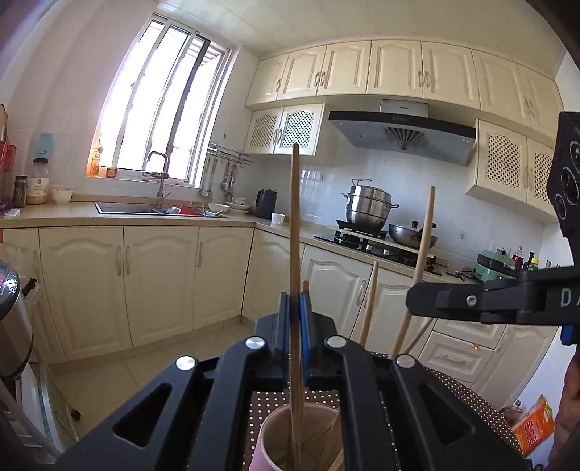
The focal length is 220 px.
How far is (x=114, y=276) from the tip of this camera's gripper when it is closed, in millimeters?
1129

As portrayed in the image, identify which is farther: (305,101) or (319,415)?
(305,101)

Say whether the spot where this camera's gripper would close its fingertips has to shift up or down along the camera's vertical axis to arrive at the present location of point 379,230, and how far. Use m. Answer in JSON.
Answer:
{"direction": "up", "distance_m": 0.126}

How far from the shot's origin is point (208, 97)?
5.437ft

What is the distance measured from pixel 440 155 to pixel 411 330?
1249mm

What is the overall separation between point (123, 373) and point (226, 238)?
3.560 ft

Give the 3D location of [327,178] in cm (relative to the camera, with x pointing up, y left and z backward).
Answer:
(58.0, -31.8, -190.4)

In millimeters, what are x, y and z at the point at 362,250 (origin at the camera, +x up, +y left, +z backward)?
(-38, -410, -1242)

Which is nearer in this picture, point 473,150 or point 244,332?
point 473,150

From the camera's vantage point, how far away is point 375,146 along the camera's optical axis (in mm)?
1625

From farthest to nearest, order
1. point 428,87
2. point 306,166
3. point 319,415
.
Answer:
point 306,166, point 428,87, point 319,415

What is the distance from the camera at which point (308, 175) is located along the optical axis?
199.5 cm

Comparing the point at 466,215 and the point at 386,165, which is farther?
the point at 386,165

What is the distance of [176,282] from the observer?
117.0 cm

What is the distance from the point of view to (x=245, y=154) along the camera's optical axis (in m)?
2.085

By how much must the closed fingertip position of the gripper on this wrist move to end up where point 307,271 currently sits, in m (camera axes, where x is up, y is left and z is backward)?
(-0.129, -0.101, -1.204)

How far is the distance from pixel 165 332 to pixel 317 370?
1.448 metres

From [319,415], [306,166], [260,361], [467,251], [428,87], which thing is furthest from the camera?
[306,166]

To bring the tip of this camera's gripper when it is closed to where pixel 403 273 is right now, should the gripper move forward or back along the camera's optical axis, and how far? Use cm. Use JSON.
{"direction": "forward", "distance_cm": 91.1}

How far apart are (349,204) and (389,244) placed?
0.404 m

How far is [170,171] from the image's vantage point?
1608mm

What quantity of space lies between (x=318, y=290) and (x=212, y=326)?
2.662 feet

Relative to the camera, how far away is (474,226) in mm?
1265

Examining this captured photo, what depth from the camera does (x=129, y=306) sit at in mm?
937

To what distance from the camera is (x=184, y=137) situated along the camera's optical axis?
63.72 inches

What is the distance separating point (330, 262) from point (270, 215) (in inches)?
32.89

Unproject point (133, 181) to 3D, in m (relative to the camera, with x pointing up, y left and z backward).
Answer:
(0.446, 1.128, -1.274)
